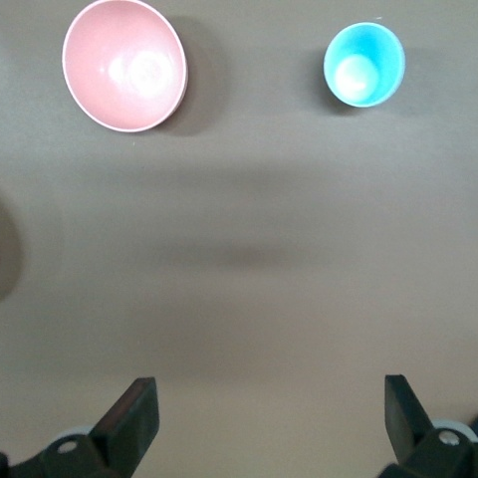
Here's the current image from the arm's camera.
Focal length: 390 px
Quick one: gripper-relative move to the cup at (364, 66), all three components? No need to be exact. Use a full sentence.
In the tool frame, the cup at (364, 66) is offset from the fingertips by 9 centimetres to the right, 23 centimetres up and 30 centimetres forward.
